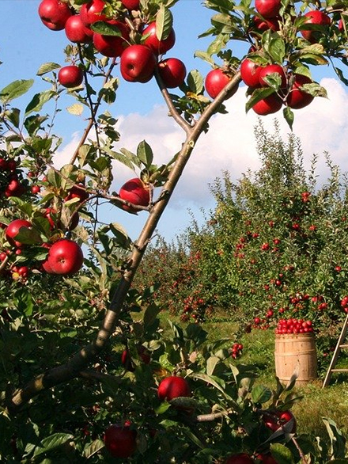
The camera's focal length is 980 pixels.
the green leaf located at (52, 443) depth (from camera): 192.0cm
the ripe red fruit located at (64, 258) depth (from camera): 186.3cm
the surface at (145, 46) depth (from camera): 184.0cm
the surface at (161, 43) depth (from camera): 186.2cm
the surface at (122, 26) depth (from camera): 187.9cm
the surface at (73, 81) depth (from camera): 216.7cm
